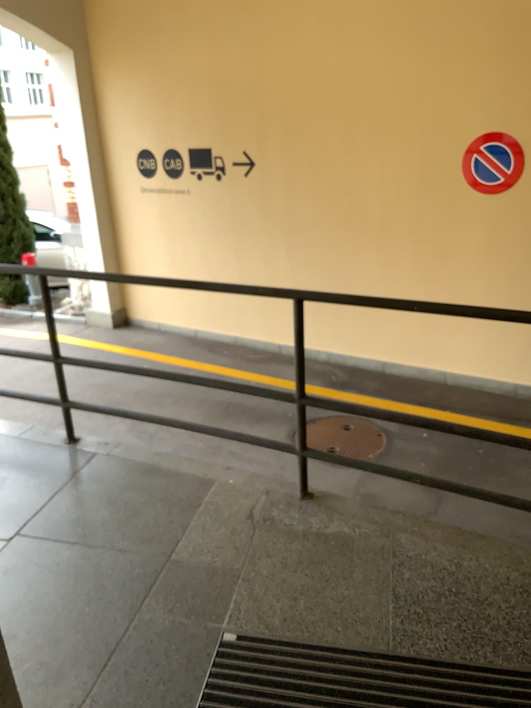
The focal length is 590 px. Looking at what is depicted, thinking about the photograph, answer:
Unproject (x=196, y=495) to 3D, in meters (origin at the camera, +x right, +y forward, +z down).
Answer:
(-0.30, 2.65, 0.66)

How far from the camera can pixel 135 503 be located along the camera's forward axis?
2.60m

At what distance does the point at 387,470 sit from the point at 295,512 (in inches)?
19.4

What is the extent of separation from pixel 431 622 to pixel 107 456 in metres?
1.76

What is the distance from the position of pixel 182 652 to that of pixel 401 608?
2.38ft

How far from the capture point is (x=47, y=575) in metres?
2.19

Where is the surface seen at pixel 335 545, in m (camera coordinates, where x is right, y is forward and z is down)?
(0.27, 2.30, 0.77)

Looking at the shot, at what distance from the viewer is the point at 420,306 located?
223cm

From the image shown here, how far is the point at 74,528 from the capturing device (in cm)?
245

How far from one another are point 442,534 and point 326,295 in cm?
104

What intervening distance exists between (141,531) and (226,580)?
0.47 m

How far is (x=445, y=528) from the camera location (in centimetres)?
237

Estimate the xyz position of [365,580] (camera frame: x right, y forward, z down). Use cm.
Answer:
(36, 211, 83)

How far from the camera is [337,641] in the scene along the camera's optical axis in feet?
6.11

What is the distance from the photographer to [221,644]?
6.15ft

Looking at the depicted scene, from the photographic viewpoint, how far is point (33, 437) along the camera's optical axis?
10.6ft

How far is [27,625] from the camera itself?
6.49ft
